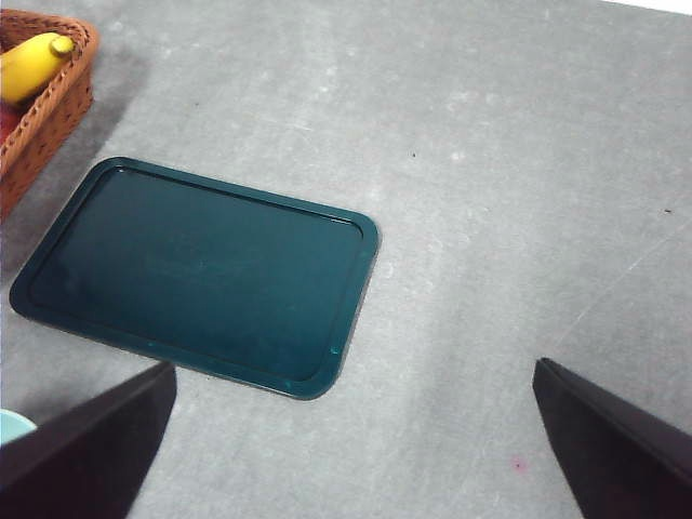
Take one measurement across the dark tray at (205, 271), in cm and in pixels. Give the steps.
Real span ≈ 27.4 cm
Edges: (50, 228), (358, 314)
Span in pixels = √((358 - 50)² + (314 - 228)²) = 320 px
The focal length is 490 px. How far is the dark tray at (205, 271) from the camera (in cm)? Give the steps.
Depth = focal length × real span / span in pixels = 490 × 27.4 / 320 = 42.0 cm
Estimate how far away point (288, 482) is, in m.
0.325
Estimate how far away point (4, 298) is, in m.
0.391
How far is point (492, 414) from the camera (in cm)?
34.6
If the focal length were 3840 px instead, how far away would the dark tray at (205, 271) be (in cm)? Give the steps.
Depth = focal length × real span / span in pixels = 3840 × 27.4 / 320 = 328.8 cm
